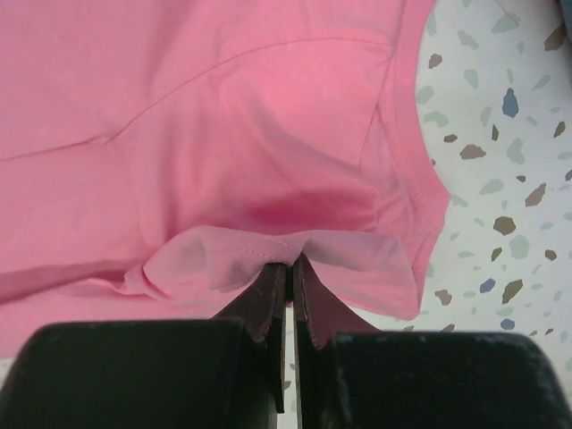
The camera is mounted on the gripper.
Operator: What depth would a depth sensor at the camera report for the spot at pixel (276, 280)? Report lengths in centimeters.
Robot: About 10.9 cm.
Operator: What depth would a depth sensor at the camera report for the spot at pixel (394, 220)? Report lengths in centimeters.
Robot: About 28.4 cm.
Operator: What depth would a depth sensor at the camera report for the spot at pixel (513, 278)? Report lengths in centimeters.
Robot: About 31.4 cm.
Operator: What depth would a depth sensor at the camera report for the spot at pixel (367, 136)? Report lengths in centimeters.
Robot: About 26.1 cm.
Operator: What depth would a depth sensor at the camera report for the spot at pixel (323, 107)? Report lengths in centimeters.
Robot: About 25.2 cm.
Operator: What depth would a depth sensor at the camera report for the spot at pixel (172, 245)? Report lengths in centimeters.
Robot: About 23.0 cm.
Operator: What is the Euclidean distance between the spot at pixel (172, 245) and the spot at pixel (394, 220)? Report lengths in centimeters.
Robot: Looks like 17.0 cm.
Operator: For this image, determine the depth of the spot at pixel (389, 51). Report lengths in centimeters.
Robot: Somewhere near 24.4 cm.
